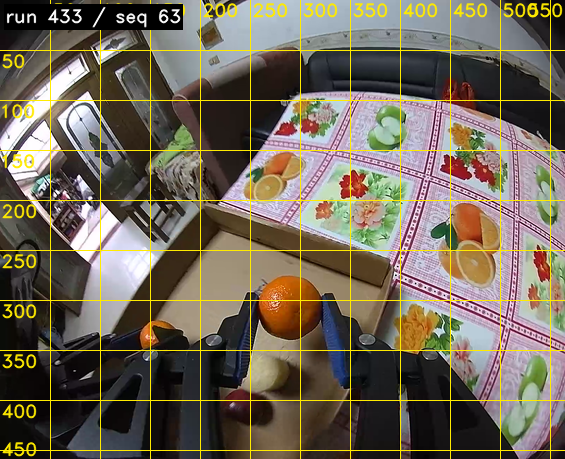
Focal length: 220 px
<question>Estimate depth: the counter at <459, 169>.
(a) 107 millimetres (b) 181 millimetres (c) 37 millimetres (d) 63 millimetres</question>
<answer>b</answer>
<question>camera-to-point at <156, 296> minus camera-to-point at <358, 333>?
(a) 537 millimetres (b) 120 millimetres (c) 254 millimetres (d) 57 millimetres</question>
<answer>b</answer>
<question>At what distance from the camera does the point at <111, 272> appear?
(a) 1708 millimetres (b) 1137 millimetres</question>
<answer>a</answer>
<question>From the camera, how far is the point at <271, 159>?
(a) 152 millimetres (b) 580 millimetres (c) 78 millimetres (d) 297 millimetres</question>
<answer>d</answer>
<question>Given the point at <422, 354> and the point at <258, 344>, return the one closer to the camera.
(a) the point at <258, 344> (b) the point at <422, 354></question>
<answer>b</answer>
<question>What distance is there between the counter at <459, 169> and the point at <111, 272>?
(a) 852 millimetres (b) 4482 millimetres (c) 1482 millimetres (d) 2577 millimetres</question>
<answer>d</answer>
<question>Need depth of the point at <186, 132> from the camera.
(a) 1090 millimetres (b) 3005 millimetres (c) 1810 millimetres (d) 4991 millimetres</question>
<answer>c</answer>
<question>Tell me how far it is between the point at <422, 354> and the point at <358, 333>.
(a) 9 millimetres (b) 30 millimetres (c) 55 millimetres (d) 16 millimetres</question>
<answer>b</answer>
